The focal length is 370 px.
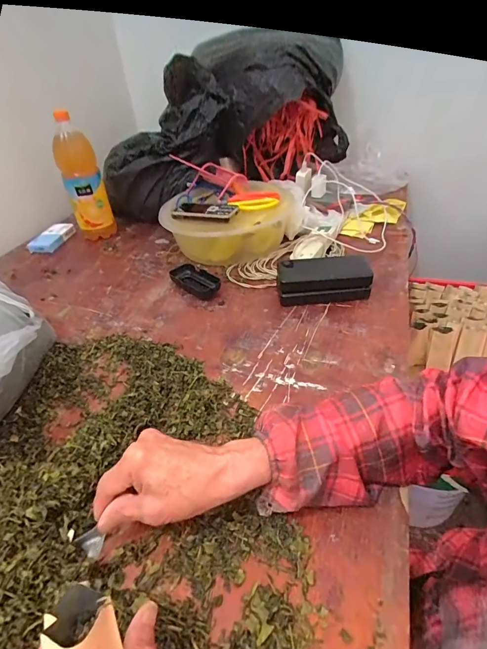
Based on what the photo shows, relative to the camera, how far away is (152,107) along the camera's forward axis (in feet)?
3.910

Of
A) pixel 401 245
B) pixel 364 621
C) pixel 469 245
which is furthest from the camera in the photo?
pixel 469 245

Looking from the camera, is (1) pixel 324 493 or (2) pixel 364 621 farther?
(1) pixel 324 493

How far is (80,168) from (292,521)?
31.41 inches

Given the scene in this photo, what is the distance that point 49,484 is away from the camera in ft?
1.187

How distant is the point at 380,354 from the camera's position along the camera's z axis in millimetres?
522

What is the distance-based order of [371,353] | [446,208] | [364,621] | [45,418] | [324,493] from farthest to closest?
[446,208]
[371,353]
[45,418]
[324,493]
[364,621]

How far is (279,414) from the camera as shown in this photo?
361mm

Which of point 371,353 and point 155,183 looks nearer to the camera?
point 371,353

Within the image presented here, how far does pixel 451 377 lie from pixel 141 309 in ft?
1.648

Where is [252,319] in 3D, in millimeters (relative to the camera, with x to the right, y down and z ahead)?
(15, -8, 607)

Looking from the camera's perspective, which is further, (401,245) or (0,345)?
(401,245)

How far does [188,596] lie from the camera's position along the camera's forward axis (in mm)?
319

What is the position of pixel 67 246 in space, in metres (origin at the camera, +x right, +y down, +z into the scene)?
(-0.428, -0.191, 0.891)

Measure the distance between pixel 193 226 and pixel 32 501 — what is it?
51.3cm

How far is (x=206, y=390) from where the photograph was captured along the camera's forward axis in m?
0.484

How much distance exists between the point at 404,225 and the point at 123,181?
0.654 m

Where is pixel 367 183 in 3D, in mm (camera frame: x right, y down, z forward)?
(344, -390, 1016)

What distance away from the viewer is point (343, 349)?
1.757 feet

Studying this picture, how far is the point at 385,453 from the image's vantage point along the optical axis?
0.339 m

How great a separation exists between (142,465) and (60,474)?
117 mm

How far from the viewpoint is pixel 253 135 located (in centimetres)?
95.8
